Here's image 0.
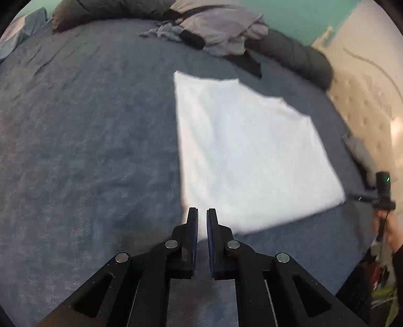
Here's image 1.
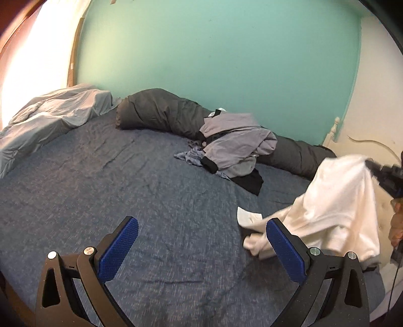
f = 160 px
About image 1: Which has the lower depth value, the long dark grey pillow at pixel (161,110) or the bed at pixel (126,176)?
The bed.

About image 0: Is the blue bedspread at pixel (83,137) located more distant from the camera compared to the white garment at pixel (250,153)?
Nope.

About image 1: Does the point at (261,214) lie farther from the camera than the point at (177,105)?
Nope.

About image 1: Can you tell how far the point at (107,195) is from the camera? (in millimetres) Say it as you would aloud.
Four hundred forty-two millimetres.

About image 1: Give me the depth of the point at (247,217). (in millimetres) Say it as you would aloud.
Five hundred forty-nine millimetres.

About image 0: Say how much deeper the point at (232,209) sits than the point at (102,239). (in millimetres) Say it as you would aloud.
Seventy-six millimetres.

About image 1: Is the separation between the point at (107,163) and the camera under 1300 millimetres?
Yep.

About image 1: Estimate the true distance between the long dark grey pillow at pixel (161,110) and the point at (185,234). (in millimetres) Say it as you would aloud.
Seven hundred four millimetres.

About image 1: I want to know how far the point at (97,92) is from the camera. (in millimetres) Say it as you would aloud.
Eight hundred ninety-six millimetres.

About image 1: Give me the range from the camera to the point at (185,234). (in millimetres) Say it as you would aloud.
Four hundred thirty millimetres.

